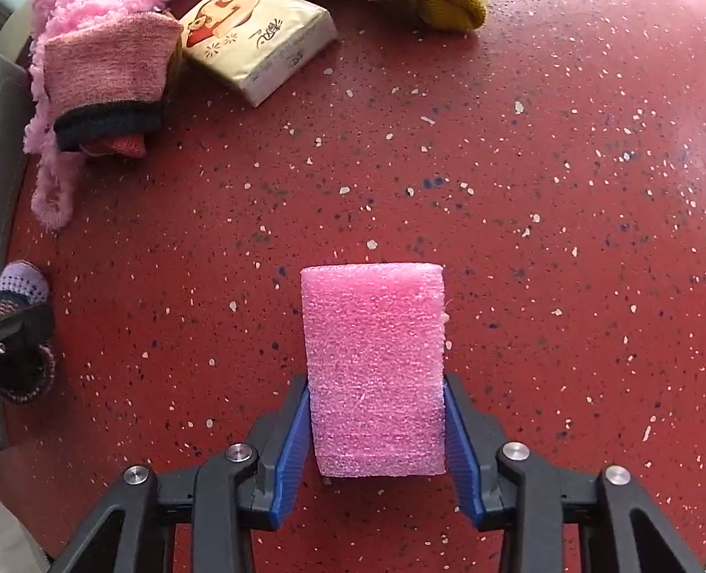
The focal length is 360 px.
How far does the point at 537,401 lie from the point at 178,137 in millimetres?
190

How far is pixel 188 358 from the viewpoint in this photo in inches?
5.24

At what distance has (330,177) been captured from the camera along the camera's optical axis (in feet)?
0.429

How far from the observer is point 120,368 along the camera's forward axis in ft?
0.450

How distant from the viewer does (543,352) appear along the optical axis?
0.116m

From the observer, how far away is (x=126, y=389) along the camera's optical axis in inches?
5.36

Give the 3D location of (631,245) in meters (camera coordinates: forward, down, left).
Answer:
(0.113, -0.018, -0.115)

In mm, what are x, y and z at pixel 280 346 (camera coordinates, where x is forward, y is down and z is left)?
(128, 22, 27)

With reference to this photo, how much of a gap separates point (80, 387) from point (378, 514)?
160 millimetres

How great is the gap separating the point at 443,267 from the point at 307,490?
10.1 centimetres

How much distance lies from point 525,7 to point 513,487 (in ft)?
0.687

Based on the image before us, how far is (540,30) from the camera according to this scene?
125 mm

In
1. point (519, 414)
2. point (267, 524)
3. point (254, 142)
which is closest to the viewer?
point (267, 524)

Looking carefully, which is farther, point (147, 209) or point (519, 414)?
point (147, 209)

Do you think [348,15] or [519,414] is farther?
[348,15]

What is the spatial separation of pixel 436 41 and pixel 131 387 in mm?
209

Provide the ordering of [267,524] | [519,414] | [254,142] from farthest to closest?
[254,142] > [519,414] > [267,524]

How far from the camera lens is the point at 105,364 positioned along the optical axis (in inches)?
5.46

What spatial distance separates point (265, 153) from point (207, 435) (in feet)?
0.389

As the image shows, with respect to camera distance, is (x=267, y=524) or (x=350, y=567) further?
(x=350, y=567)

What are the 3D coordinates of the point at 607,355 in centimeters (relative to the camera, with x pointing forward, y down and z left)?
(11.2, 2.7, -10.0)

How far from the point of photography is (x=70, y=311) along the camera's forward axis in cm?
14.4

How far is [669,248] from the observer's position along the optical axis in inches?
4.33
